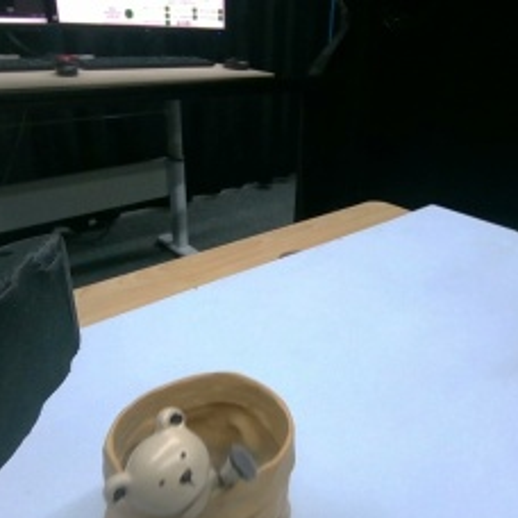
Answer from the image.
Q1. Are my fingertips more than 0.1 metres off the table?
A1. Yep.

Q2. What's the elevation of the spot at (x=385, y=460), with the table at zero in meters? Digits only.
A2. 0.000

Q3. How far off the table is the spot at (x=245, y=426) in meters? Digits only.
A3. 0.056

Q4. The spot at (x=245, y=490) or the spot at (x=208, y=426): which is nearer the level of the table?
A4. spot at (x=208, y=426)

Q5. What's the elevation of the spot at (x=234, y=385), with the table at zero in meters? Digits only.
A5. 0.075

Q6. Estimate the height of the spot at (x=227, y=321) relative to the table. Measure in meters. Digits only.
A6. 0.000

